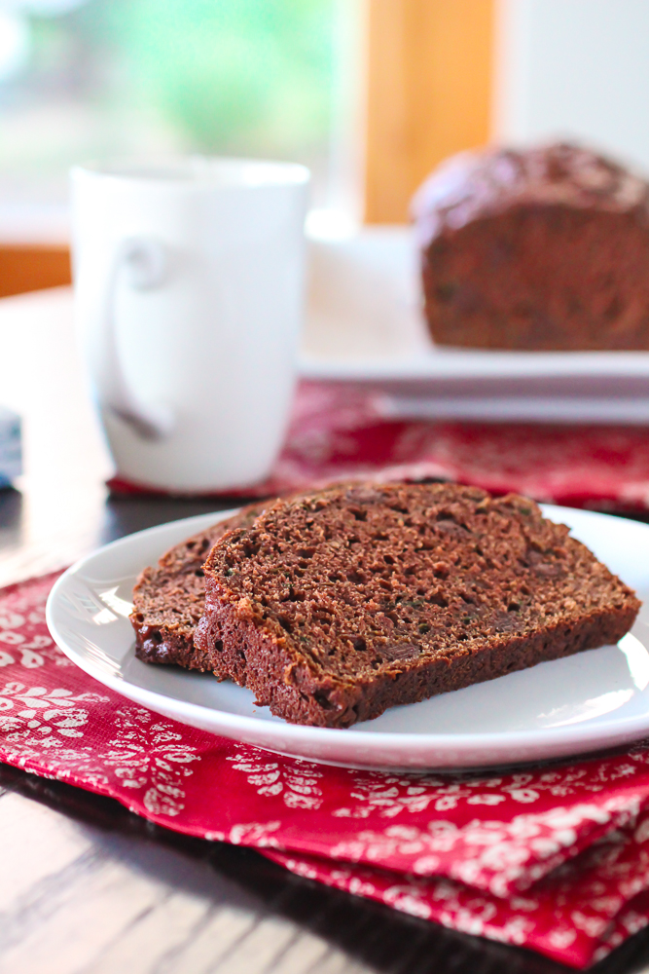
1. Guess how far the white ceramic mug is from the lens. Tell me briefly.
55.3 centimeters from the camera.
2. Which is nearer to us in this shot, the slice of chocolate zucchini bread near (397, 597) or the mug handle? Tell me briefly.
the slice of chocolate zucchini bread
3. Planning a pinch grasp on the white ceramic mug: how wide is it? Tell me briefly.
7.5 centimeters
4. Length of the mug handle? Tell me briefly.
Around 6.2 centimeters, longest side.
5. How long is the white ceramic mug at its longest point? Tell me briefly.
About 11.1 centimeters.
